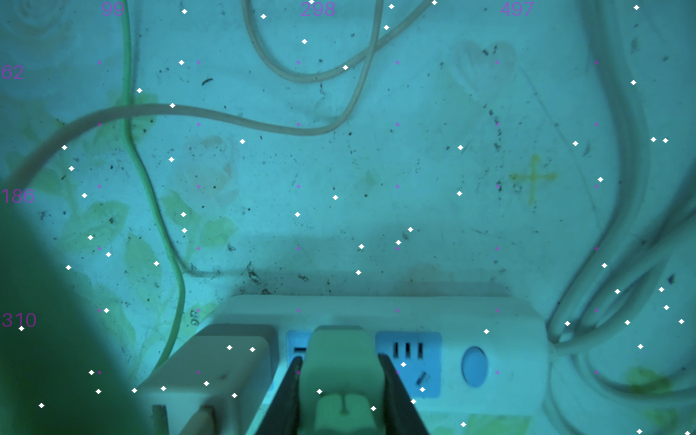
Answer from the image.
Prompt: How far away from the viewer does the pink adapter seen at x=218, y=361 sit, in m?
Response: Maybe 0.102 m.

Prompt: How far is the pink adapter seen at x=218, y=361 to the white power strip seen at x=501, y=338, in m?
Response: Looks like 0.133 m.

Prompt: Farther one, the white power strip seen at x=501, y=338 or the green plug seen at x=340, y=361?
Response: The white power strip is the more distant one.

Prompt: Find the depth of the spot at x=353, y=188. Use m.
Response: It's 0.151 m away.

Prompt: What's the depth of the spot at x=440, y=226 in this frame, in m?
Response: Estimated at 0.149 m.

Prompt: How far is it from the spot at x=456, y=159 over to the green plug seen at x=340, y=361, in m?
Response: It's about 0.125 m.

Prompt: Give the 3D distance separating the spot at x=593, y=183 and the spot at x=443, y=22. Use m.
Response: Close to 0.122 m.

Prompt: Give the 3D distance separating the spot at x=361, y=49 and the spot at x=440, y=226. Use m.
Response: It comes to 0.109 m.

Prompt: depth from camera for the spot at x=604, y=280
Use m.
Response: About 0.142 m.

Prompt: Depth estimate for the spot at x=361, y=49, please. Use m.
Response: The camera is 0.144 m from the spot at x=361, y=49.

